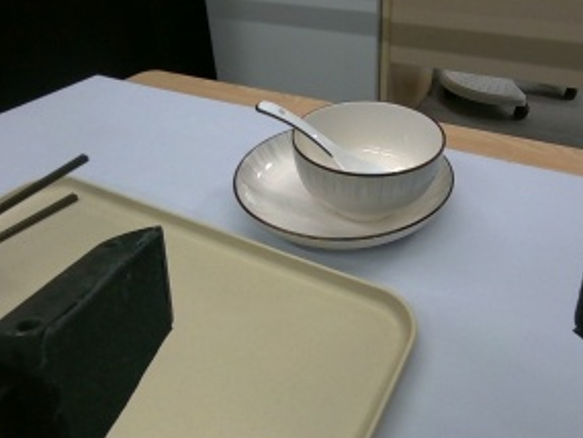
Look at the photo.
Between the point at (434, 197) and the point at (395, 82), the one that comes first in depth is the point at (434, 197).
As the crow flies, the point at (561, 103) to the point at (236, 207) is 6.2 ft.
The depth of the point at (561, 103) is 5.8 ft.
